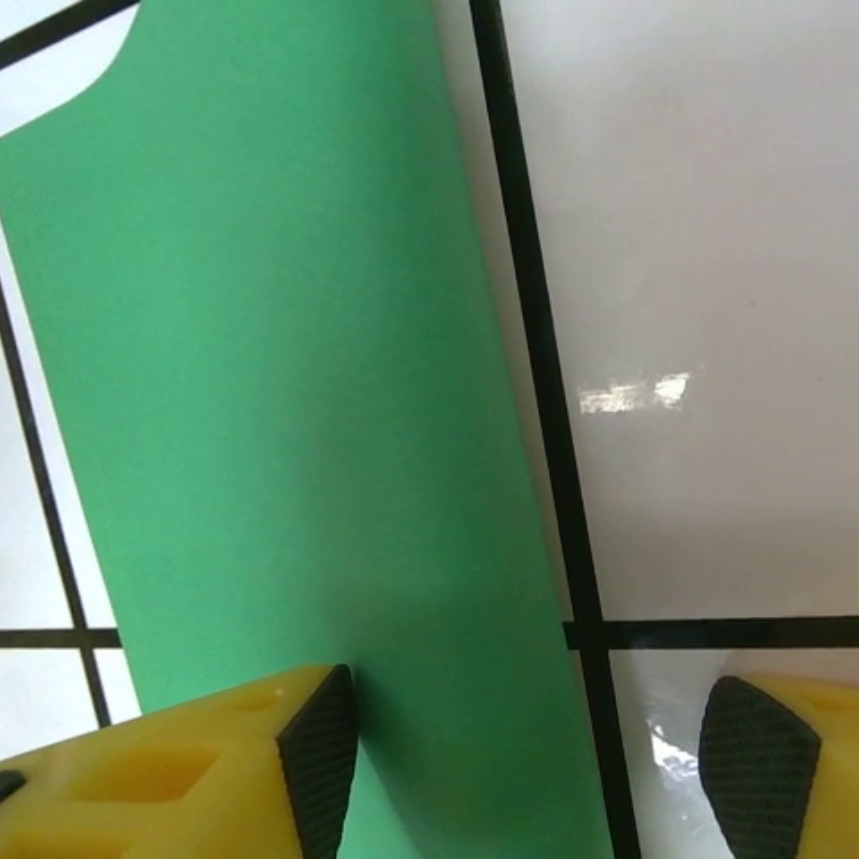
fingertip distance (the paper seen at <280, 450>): 5.0 cm
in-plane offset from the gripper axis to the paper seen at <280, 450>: 3.8 cm left and 2.6 cm up
